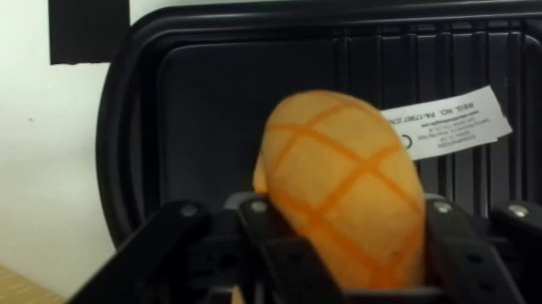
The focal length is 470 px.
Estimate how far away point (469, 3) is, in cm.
21.6
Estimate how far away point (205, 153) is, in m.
0.266
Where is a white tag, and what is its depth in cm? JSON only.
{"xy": [441, 126], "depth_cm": 24.5}
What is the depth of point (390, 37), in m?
0.247
